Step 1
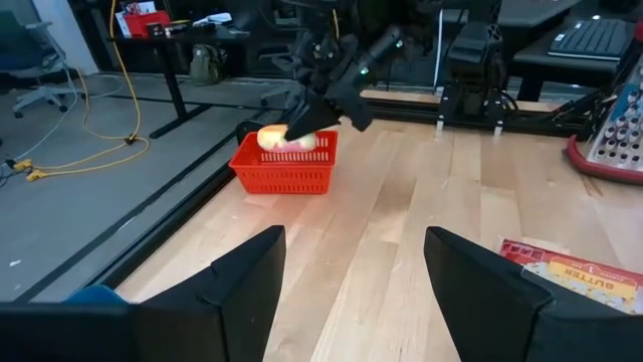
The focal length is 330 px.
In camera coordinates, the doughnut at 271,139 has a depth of 18 inches.
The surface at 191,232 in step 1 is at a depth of 17 inches.
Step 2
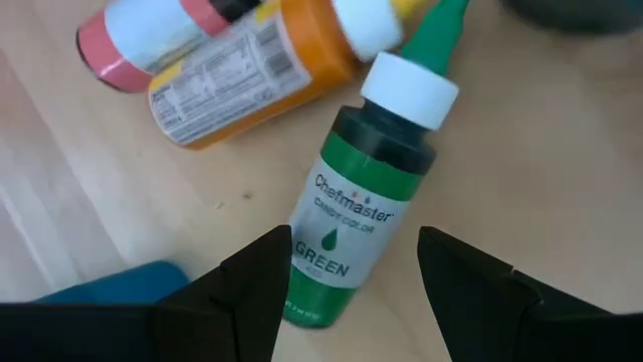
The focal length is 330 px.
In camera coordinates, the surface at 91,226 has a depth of 8 inches.
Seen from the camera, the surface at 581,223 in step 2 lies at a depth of 4 inches.
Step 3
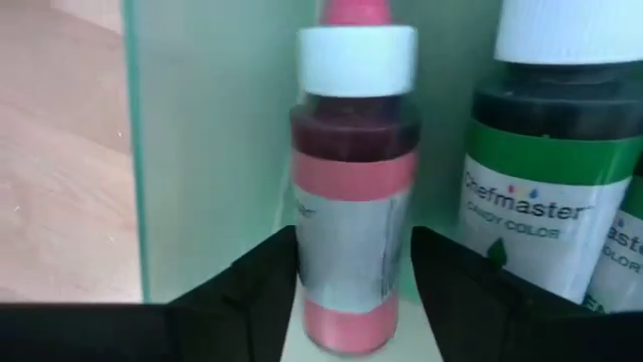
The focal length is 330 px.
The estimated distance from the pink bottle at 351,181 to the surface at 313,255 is 1 inch.
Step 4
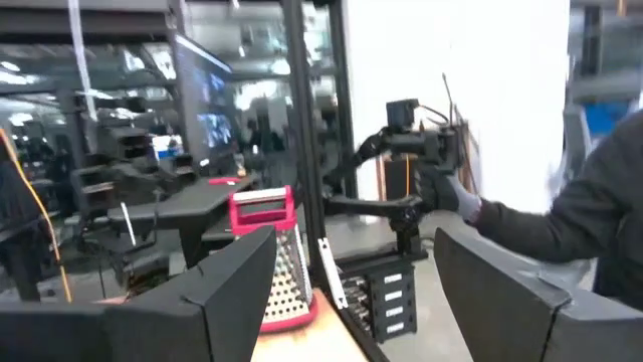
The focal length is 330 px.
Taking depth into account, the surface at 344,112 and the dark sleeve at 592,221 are 110 inches apart.
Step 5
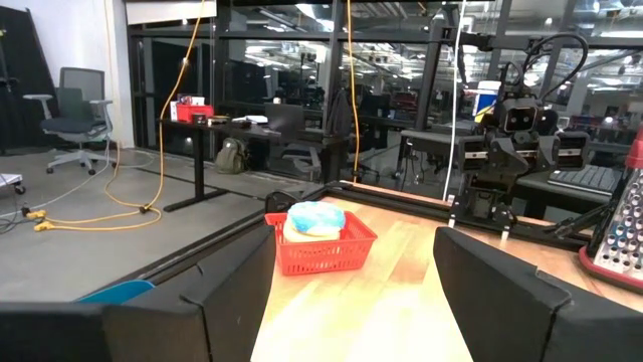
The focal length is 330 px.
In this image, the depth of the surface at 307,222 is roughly 18 inches.
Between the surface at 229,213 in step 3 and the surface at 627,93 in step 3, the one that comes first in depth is the surface at 627,93 in step 3.
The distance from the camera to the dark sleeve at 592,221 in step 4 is 23 inches.
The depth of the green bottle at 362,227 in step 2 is 4 inches.
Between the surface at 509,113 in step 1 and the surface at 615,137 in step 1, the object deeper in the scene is the surface at 509,113 in step 1.
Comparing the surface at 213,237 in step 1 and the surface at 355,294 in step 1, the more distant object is the surface at 213,237 in step 1.
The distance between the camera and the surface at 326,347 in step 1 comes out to 12 inches.
